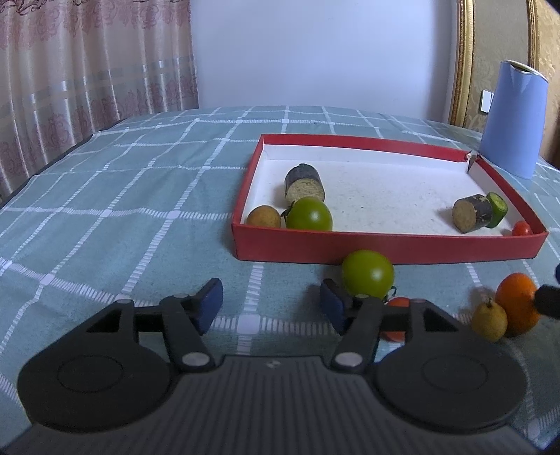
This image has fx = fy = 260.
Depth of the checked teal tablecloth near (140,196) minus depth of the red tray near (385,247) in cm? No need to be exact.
About 10 centimetres.

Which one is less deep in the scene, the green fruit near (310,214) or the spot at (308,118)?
The green fruit near (310,214).

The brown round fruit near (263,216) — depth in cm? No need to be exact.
About 19 centimetres.

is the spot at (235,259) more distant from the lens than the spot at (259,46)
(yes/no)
No.

